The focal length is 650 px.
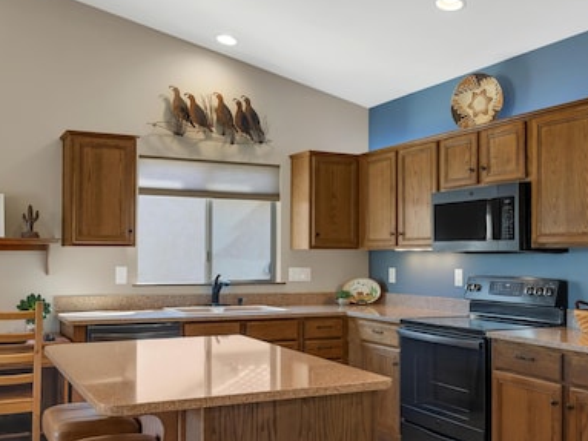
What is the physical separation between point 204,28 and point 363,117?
5.54ft

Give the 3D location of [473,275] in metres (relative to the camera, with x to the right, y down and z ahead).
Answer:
(1.23, 0.38, 4.48)

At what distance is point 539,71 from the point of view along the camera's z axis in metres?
4.13

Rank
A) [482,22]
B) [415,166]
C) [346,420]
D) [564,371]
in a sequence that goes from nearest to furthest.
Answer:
[346,420], [564,371], [482,22], [415,166]

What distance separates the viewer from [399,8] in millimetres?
3903

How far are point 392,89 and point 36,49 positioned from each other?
270 centimetres

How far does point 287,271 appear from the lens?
5.40m

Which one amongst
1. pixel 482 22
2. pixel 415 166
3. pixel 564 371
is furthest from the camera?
pixel 415 166

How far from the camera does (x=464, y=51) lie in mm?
4335

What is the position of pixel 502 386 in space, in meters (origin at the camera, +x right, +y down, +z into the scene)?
(1.10, 0.88, 3.42)

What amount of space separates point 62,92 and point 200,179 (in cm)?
119

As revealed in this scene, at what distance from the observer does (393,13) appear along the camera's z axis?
397cm

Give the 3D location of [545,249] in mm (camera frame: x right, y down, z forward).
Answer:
(1469, 175, 3841)

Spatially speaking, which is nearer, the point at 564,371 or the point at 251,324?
the point at 564,371

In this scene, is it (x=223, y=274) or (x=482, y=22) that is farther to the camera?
(x=223, y=274)

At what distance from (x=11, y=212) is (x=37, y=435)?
154 cm

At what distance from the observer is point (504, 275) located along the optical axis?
424 centimetres

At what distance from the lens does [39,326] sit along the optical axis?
371 centimetres

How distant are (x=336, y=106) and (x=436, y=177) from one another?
1536 millimetres

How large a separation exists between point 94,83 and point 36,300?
1615 millimetres

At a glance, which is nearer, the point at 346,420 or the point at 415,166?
the point at 346,420

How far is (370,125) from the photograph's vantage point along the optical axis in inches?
227

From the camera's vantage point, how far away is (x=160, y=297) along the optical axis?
191 inches
